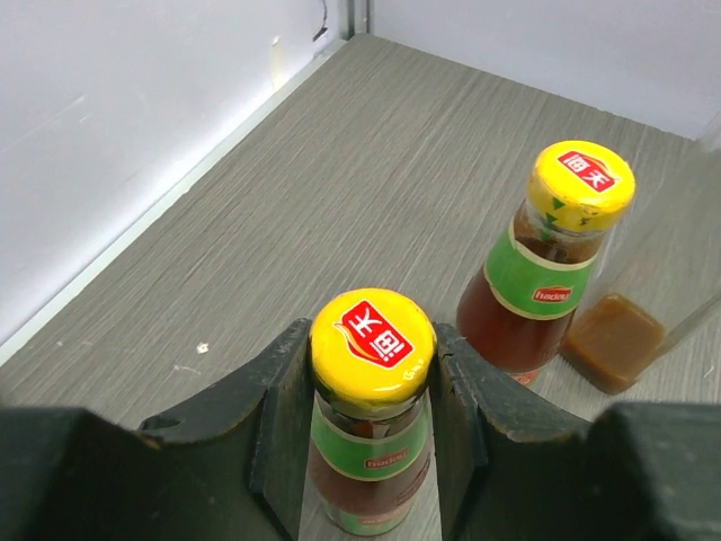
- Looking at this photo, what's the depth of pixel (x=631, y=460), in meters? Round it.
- About 0.04 m.
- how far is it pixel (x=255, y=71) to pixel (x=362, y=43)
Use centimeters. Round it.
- Somewhere around 14 cm.
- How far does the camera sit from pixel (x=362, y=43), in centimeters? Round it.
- Its depth is about 54 cm.
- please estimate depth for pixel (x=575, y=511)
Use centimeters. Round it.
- It's about 5 cm away.
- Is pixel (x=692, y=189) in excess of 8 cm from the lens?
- Yes.
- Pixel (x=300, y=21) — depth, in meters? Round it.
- It's about 0.50 m away.
